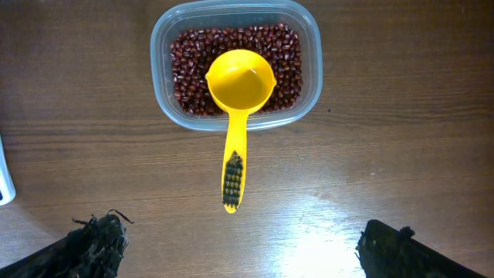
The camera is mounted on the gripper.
How far off are the gripper fingertips from the yellow scoop? In centimeters, please. 18.0 centimetres
gripper pushed 8.6 centimetres where it points... still short of the bowl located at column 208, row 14? yes
What lateral correction lines the TCP up with the bowl? In centimeters, please. left 3.5 centimetres
